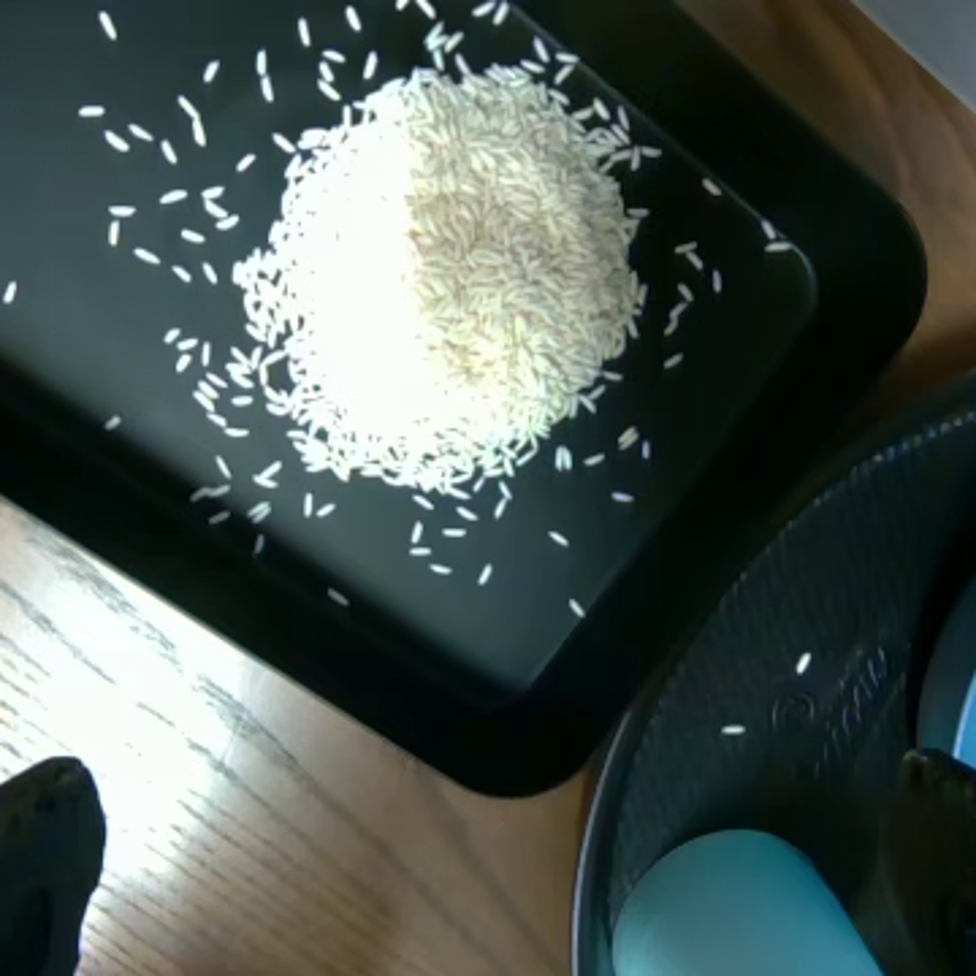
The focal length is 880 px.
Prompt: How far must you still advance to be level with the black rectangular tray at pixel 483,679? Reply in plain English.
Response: The approach depth from the fingertips to the black rectangular tray at pixel 483,679 is about 14.3 centimetres.

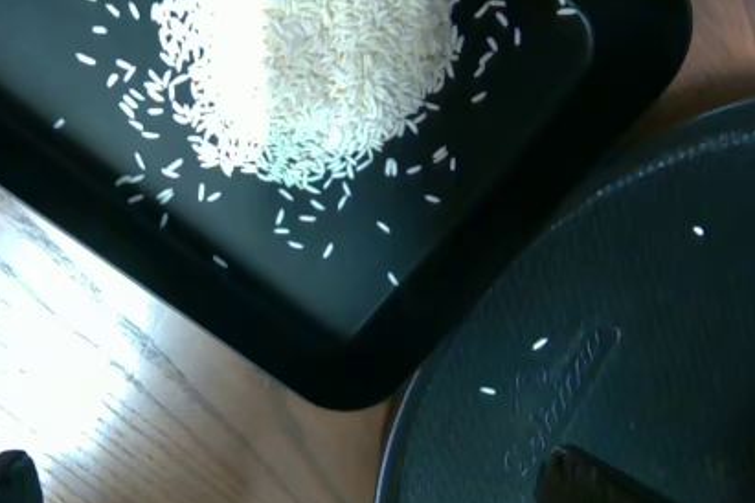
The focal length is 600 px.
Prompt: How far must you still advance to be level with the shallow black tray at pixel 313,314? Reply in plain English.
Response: The approach depth from the fingertips to the shallow black tray at pixel 313,314 is about 14.4 centimetres.

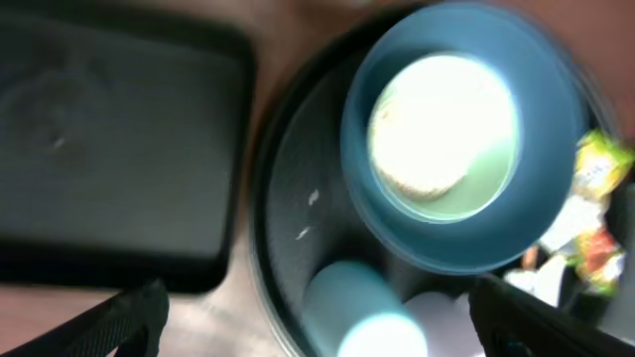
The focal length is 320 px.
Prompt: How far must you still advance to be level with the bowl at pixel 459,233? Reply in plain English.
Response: The approach depth from the fingertips to the bowl at pixel 459,233 is about 15.6 centimetres.

